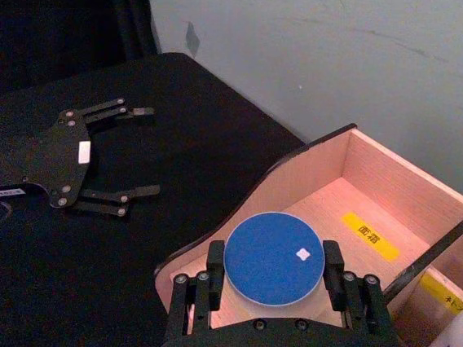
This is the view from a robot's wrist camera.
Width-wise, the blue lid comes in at 0.047 meters.
